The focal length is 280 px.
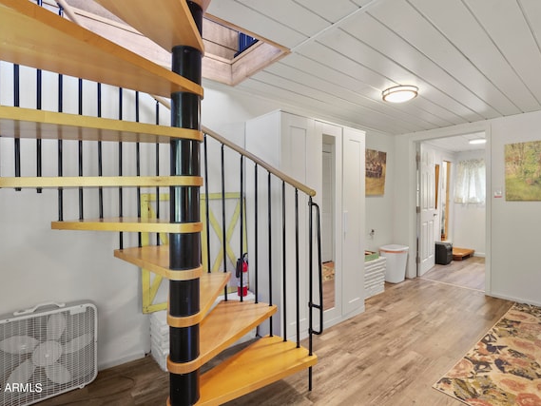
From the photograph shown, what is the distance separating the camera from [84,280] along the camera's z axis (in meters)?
1.97

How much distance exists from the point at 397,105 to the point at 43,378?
371cm

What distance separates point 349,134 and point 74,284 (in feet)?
8.62

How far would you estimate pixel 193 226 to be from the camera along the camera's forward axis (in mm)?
1157

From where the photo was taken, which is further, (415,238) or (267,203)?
(415,238)

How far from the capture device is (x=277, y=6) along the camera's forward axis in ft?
4.95

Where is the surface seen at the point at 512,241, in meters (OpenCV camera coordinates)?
(2.96, 0.48, 3.38)

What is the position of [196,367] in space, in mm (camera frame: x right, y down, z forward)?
(-323, 722, 1254)

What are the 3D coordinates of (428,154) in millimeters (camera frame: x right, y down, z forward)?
(2689, -822, 4738)

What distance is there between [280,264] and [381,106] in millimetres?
2090

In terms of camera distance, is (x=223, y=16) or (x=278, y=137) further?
(x=278, y=137)

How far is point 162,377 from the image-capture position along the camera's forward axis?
195cm

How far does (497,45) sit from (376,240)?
2883mm

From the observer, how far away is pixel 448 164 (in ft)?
19.8

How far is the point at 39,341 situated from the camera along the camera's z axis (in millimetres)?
1736

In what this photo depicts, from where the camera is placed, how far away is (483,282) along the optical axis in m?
4.04

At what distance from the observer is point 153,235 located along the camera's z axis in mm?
2205

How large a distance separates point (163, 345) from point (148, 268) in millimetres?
1003

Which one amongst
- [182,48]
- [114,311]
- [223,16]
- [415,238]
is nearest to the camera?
[182,48]

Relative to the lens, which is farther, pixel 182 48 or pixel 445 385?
pixel 445 385

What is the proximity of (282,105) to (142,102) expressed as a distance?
145 centimetres

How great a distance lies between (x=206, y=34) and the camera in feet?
8.35

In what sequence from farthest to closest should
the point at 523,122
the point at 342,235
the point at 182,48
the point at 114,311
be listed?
1. the point at 523,122
2. the point at 342,235
3. the point at 114,311
4. the point at 182,48
